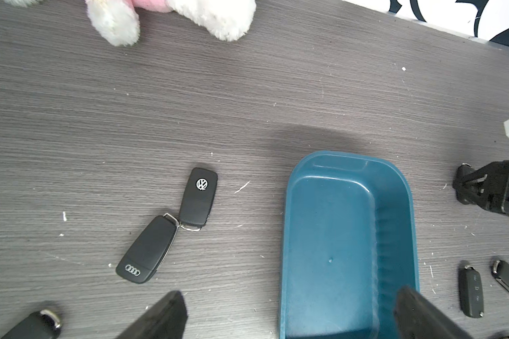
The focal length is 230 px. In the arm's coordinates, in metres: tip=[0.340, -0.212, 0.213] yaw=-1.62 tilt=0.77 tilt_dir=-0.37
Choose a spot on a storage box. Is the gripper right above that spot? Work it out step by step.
Storage box: pixel (330, 261)
Where the gripper would land: (240, 262)
Offset right in the picture ~ 0.117 m
Offset up in the picture ~ -0.002 m
Picture right, in the arm's axes = (cos(yaw), sin(yaw)) = (cos(-1.62), sin(-1.62)) = (-0.049, -0.999)
Picture up, in the arm's axes = (-sin(yaw), cos(yaw)) = (0.999, -0.049)
Move = offset right * picture right + offset up * picture up = 0.117 * (-0.049, -0.999) + (-0.002) * (0.999, -0.049) = (-0.008, -0.117) m
Target = tip + move = (0.340, -0.212) + (-0.008, -0.117) = (0.332, -0.329) m
Distance to move = sqrt((-0.008)**2 + (-0.117)**2) = 0.117 m
Lined up (within 0.02 m)? 0.117 >= 0.02, so no
